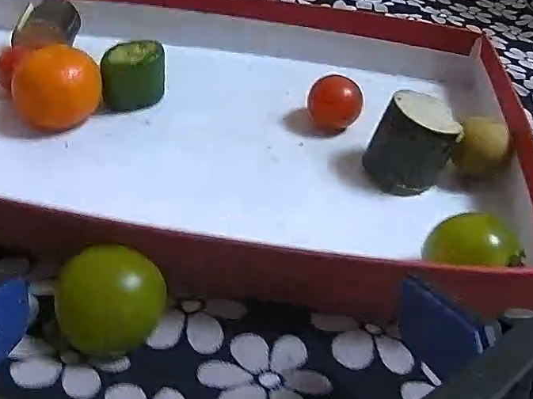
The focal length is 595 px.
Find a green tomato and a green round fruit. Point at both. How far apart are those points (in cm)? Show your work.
Green tomato: at (472, 240), depth ≈ 18.1 cm
Green round fruit: at (109, 297), depth ≈ 16.1 cm
Gap across the image ≈ 11.5 cm
Depth gap = 18.1 - 16.1 = 2.0 cm
Total distance = sqrt(gap across the image^2 + depth gap^2) = sqrt(11.5^2 + 2.0^2) = 11.7 cm
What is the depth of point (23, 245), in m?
0.20
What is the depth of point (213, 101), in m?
0.30
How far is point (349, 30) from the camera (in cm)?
32.8
